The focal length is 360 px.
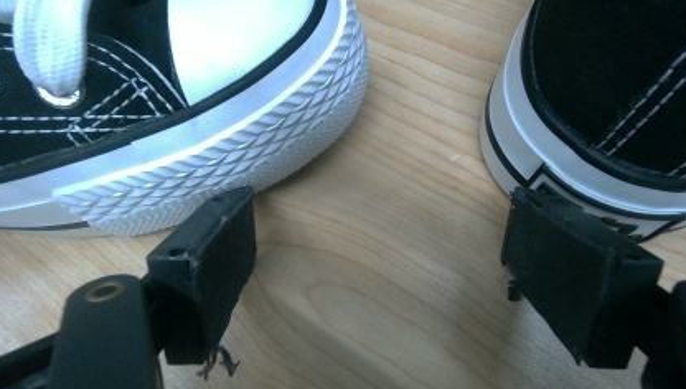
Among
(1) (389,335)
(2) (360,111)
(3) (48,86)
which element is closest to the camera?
(3) (48,86)

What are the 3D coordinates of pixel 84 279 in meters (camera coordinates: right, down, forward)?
(-0.076, 0.025, 0.104)

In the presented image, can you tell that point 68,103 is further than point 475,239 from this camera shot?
No

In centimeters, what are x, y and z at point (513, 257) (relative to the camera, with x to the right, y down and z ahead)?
(4.1, 1.5, 8.5)

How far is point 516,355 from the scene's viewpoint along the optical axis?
94 millimetres

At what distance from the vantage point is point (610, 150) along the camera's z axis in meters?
0.08

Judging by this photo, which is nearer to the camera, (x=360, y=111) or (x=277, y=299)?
(x=277, y=299)

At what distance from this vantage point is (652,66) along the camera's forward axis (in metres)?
0.07

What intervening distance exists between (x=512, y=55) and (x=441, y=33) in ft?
0.20

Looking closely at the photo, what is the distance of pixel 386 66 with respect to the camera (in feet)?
0.47

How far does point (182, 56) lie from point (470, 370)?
106mm

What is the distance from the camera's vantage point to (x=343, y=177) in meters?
0.12

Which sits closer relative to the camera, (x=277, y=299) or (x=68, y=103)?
(x=68, y=103)

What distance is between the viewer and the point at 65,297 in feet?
0.34

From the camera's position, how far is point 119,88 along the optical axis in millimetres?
83

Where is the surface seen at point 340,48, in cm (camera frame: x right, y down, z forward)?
(-0.1, -3.7, 9.2)

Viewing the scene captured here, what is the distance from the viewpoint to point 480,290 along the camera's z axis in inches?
4.02

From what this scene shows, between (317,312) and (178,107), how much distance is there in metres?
0.06

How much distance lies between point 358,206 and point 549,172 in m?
0.05

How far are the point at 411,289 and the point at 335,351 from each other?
0.089 ft

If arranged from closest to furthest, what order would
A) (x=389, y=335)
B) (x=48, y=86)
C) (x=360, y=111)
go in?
(x=48, y=86) → (x=389, y=335) → (x=360, y=111)

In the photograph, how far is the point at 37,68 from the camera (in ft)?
0.24

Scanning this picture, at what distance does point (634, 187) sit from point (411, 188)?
0.06m
